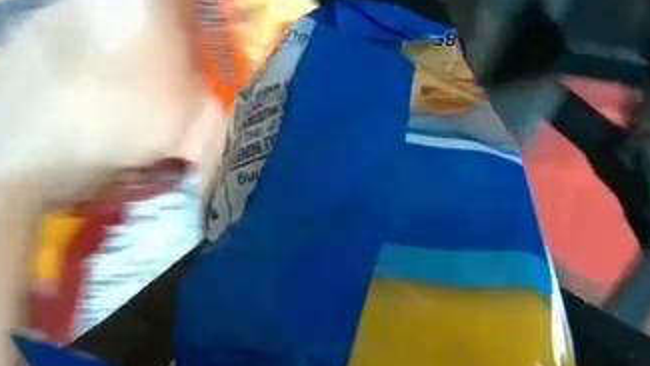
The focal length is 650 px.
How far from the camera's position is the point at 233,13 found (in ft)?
1.09

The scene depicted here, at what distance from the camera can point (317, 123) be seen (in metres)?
0.08

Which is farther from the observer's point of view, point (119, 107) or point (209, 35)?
point (209, 35)

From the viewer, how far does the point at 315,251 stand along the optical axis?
0.222 ft

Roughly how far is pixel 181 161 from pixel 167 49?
6.4cm

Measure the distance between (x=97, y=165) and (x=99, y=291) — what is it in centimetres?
6.4

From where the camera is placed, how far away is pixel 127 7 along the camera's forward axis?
27.8 centimetres

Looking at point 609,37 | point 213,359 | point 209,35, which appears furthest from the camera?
point 209,35

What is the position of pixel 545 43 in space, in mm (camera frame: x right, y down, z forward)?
(55, -35, 165)

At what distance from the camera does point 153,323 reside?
0.07m

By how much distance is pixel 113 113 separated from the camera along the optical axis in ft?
0.95

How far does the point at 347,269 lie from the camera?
0.07m

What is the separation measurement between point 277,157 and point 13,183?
188 mm

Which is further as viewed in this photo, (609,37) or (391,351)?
(609,37)

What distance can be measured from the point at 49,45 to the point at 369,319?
0.685 ft

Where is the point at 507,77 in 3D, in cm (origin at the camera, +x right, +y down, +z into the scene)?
(4.6, -2.7, 16.9)

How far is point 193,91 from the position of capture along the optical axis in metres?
0.38
